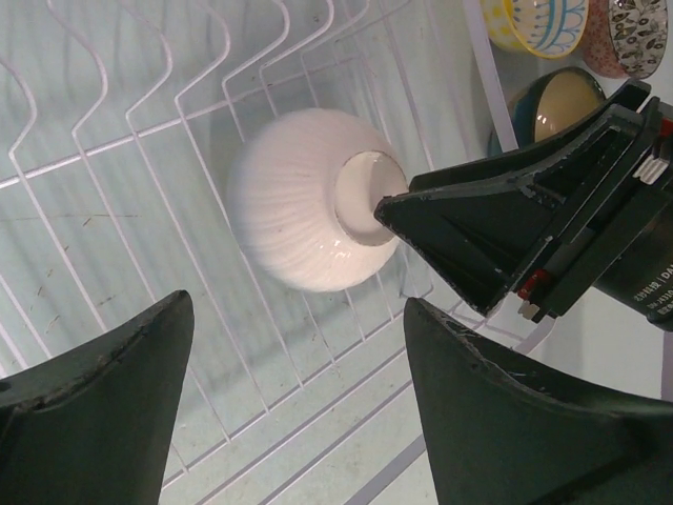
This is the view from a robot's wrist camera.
Question: Along the approach vector, what's the offset from the TCP to the white bowl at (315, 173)? Answer in a sentence.
Answer: The forward distance from the fingertips along the approach axis to the white bowl is 11 cm.

Question: Work out how far left or right the white bowl is from the claw. Answer in a sentence.
Answer: In the left-right direction, the white bowl is displaced from the claw by 1 cm right.

